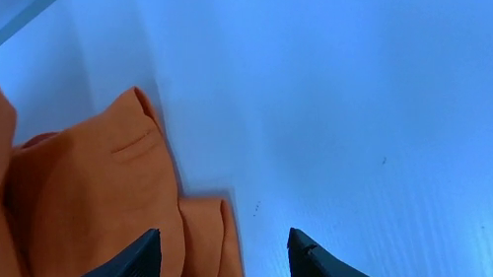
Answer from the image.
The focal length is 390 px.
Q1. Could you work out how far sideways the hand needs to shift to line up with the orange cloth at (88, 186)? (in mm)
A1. 135 to the left

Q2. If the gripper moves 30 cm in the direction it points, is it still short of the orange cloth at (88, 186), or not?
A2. No

